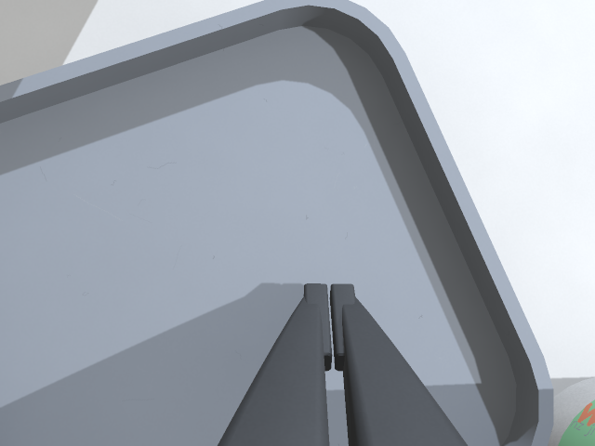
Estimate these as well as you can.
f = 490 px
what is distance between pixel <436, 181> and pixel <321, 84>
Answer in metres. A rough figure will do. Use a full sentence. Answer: The actual distance between pixel <436, 181> and pixel <321, 84> is close to 0.05 metres.
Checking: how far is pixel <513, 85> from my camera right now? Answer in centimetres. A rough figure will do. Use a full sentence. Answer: The estimated depth of pixel <513, 85> from the camera is 18 centimetres.
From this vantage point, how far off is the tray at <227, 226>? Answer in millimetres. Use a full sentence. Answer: The tray at <227, 226> sits 158 millimetres from the camera.
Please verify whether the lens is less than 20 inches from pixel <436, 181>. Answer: Yep
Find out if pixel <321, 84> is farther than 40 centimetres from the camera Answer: Nope
